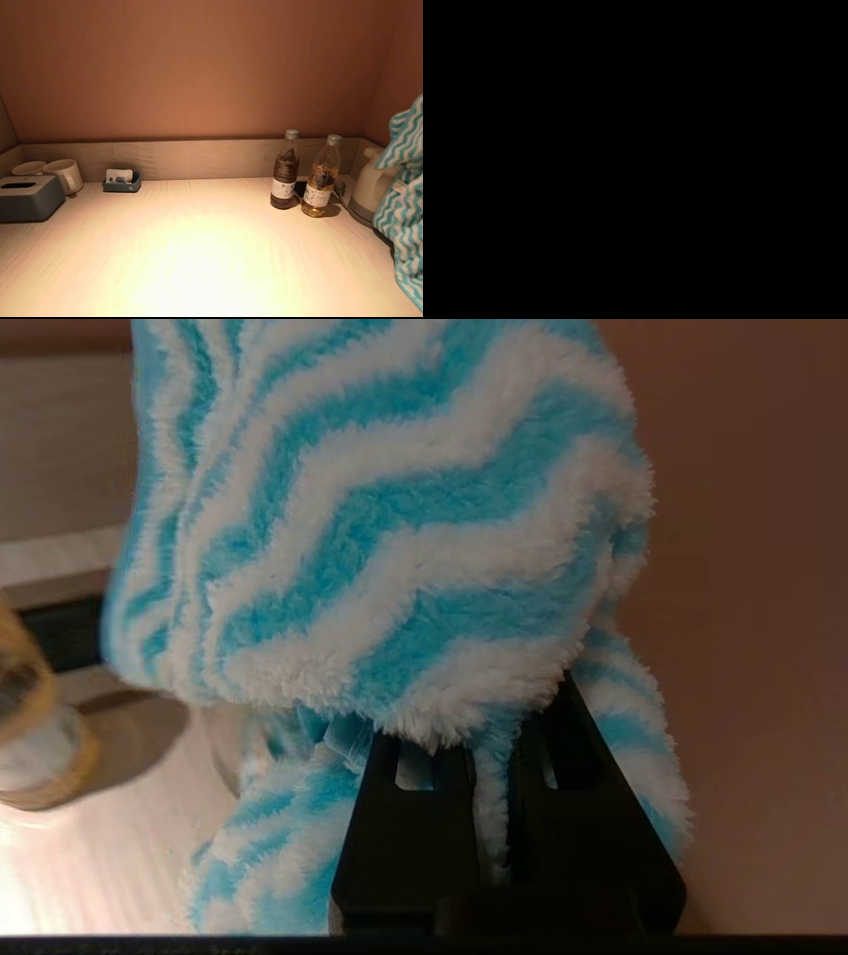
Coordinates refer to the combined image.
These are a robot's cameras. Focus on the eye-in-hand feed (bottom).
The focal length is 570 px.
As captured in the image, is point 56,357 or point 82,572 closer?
point 56,357

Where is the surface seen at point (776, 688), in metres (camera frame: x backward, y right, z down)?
(-0.182, 0.114, 0.017)

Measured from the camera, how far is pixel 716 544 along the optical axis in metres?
0.190

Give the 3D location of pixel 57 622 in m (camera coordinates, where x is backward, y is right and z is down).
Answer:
(-0.427, -0.276, -0.011)

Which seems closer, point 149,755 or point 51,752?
point 51,752

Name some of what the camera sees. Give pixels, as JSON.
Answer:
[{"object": "cloth", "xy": [392, 514]}]

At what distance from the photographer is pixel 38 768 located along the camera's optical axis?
13.13 inches

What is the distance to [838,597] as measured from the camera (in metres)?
0.159

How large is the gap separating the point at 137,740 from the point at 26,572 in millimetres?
184

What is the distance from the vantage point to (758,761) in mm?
194

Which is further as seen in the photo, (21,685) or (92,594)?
(92,594)

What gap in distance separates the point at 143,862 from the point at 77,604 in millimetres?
205

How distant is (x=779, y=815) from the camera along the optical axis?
0.191 metres

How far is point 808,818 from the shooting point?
182 mm

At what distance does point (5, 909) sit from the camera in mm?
331

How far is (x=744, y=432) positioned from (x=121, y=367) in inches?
16.47

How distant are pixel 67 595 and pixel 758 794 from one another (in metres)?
0.483

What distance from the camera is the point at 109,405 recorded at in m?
0.425
